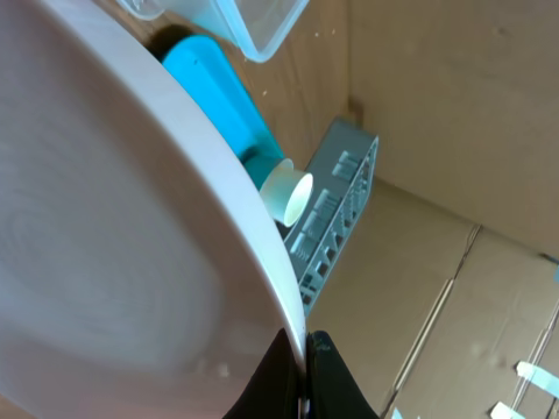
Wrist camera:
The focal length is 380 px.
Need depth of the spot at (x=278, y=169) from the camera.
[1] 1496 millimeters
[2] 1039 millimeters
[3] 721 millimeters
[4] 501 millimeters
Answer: 4
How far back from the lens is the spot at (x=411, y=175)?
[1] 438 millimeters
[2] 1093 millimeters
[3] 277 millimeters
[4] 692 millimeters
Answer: 2
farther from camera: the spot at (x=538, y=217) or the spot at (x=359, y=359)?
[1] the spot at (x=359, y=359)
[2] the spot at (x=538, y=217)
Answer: 1
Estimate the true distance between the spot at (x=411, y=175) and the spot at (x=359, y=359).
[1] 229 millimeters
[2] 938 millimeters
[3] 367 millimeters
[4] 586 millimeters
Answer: 4
